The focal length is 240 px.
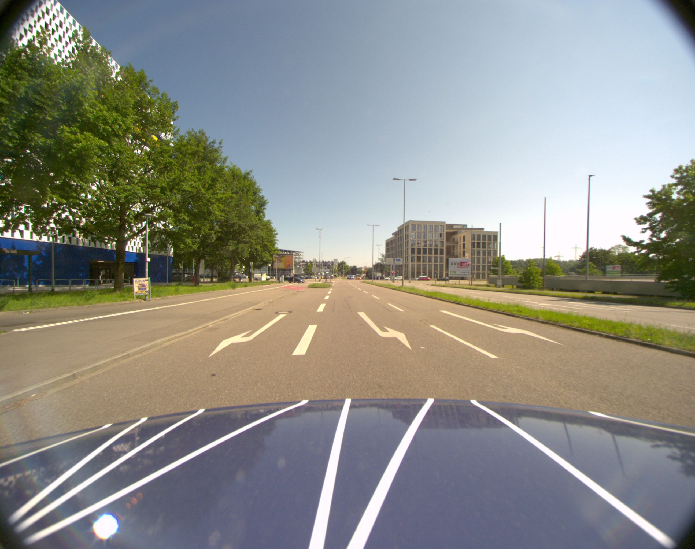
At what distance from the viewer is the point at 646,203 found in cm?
1849

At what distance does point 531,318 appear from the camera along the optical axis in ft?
27.4

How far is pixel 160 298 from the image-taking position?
1436cm

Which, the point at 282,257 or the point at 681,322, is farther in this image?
the point at 282,257

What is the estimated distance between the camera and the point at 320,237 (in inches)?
2588

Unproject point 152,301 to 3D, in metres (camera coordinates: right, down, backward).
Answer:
(-10.96, 1.33, -13.62)

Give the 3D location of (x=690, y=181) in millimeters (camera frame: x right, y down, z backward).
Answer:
(25245, -7055, -18030)

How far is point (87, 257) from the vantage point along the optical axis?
28.1 m

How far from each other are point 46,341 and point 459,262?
60.0 meters

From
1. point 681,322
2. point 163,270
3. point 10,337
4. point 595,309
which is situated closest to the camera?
point 10,337

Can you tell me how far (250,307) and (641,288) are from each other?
36642 mm

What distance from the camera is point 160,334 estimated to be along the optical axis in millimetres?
6931

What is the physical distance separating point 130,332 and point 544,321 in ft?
40.9

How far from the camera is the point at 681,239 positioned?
1847 centimetres

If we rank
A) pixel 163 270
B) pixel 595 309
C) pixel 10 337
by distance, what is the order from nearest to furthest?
pixel 10 337 < pixel 595 309 < pixel 163 270

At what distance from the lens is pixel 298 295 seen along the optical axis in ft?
74.0

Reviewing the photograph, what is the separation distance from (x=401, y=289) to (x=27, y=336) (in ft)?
76.8

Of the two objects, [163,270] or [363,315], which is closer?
[363,315]

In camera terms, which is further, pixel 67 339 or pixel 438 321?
pixel 438 321

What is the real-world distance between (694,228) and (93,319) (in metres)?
36.1

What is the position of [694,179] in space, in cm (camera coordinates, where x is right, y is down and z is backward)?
(2560, -722, -1806)

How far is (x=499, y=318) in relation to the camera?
29.7 ft

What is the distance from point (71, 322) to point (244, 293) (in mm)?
13704
